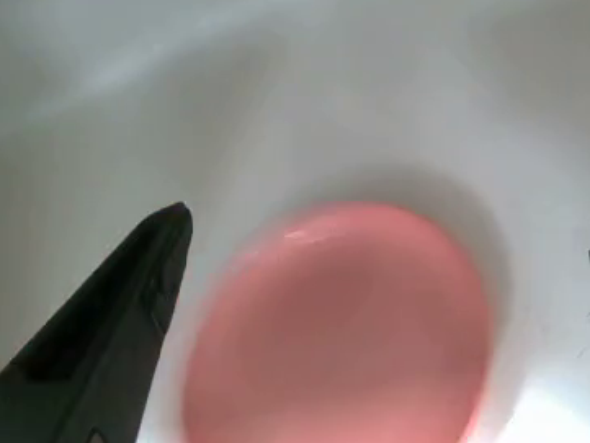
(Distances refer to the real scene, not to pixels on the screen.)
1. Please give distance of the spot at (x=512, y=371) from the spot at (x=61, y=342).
distance from the spot at (x=512, y=371) to the spot at (x=61, y=342) is roughly 20.5 centimetres
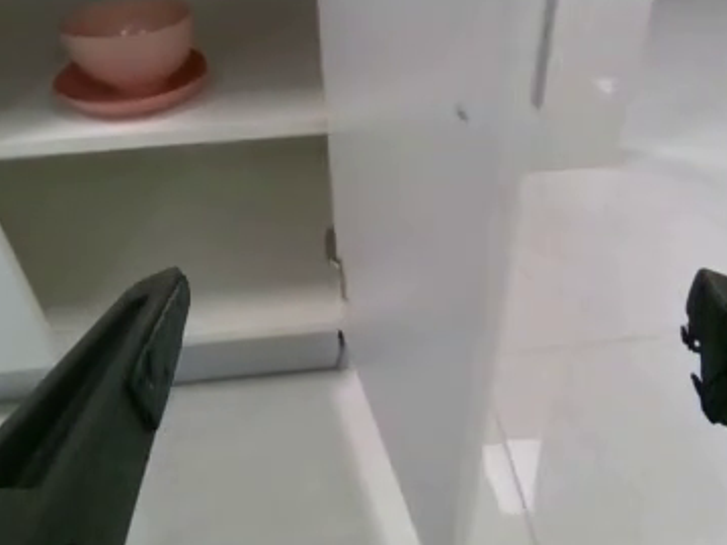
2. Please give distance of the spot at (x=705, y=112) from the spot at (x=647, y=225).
distance from the spot at (x=705, y=112) to the spot at (x=647, y=225) is roughly 40.8 centimetres
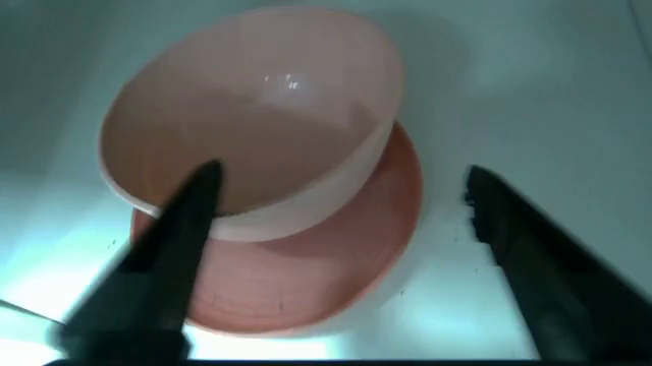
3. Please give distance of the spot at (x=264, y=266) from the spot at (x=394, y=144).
distance from the spot at (x=264, y=266) to the spot at (x=394, y=144) is roughly 10.7 centimetres
